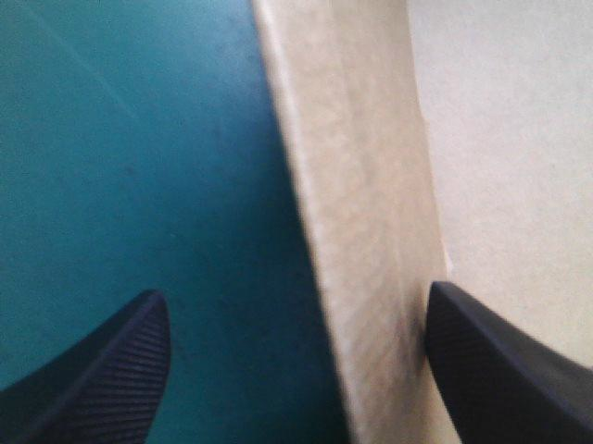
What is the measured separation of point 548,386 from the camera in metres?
0.071

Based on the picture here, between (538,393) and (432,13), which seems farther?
(432,13)

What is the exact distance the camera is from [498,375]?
0.273 feet

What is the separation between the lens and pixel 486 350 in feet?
0.286

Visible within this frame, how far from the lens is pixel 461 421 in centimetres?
10.0

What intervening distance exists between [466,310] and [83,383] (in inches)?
2.95

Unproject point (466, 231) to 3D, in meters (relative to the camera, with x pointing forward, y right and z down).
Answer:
(0.177, 0.067, 0.013)

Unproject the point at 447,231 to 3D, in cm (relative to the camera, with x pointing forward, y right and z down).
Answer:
(17.7, 6.0, 1.3)

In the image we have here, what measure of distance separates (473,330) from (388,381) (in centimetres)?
2.0

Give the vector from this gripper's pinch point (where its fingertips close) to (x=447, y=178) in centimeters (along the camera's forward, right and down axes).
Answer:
(5.4, 5.7, -3.9)

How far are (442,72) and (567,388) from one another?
124 millimetres

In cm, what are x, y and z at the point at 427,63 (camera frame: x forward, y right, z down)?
(16.7, 4.9, -4.9)

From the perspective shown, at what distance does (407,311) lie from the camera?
4.53 inches

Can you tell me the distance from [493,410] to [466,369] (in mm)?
12

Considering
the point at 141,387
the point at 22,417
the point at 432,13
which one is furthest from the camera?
the point at 432,13

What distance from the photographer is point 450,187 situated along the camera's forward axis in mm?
174

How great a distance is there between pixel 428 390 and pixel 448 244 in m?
0.070

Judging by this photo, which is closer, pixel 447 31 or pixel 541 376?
pixel 541 376

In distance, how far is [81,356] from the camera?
0.277 ft

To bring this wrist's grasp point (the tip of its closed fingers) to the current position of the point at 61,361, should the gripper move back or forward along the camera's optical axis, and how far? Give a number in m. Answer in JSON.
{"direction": "back", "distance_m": 0.036}

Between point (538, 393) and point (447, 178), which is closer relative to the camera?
point (538, 393)

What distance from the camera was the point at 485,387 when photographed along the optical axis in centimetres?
8.8

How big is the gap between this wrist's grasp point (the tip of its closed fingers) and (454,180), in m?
0.089

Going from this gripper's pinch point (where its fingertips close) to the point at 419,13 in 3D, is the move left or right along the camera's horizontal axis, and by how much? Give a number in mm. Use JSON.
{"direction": "right", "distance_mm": 43}

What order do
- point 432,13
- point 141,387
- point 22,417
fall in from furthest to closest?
point 432,13
point 141,387
point 22,417

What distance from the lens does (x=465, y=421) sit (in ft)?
0.322
